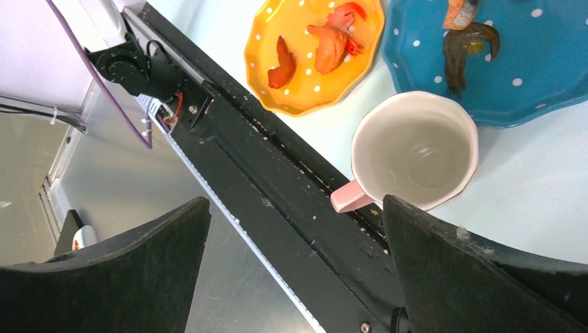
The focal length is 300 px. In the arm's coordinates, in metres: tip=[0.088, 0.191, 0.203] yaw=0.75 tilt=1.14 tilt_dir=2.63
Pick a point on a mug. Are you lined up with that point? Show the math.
Mug: at (415, 137)
Where the gripper would land, going straight down: (399, 208)
Error right in the picture ~ 0.029 m
Error up in the picture ~ 0.063 m
Picture right, in the arm's axes = (cos(yaw), sin(yaw)) = (cos(0.75), sin(0.75)) = (0.732, 0.682)
Picture up, in the arm's axes = (-sin(yaw), cos(yaw)) = (-0.682, 0.732)
Move = error right * picture right + error up * picture up = 0.029 * (0.732, 0.682) + 0.063 * (-0.682, 0.732) = (-0.022, 0.066) m
New position = tip + move = (0.088, 0.191) + (-0.022, 0.066) = (0.066, 0.257) m
Distance to move = sqrt((-0.022)**2 + 0.066**2) = 0.070 m
Lined up (within 0.02 m)? 0.070 >= 0.02, so no
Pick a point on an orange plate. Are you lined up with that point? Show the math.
Orange plate: at (315, 90)
Where the gripper would land, going straight down: (399, 208)
Error right in the picture ~ -0.091 m
Error up in the picture ~ 0.146 m
Picture right, in the arm's axes = (cos(yaw), sin(yaw)) = (cos(0.75), sin(0.75)) = (0.732, 0.682)
Picture up, in the arm's axes = (-sin(yaw), cos(yaw)) = (-0.682, 0.732)
Move = error right * picture right + error up * picture up = -0.091 * (0.732, 0.682) + 0.146 * (-0.682, 0.732) = (-0.166, 0.045) m
New position = tip + move = (0.088, 0.191) + (-0.166, 0.045) = (-0.078, 0.236) m
Distance to move = sqrt((-0.166)**2 + 0.045**2) = 0.172 m
Lined up (within 0.02 m)? 0.172 >= 0.02, so no
